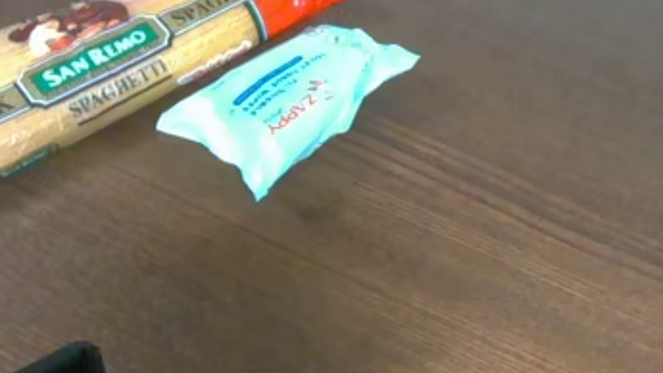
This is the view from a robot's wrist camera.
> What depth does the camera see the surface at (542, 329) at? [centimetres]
29.4 cm.
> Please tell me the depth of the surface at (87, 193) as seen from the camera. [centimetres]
33.6 cm.
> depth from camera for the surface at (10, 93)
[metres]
0.329 m.
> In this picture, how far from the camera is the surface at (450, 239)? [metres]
0.323 m.
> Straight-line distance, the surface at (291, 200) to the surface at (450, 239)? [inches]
3.4 in.
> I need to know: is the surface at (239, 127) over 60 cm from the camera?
Nope.
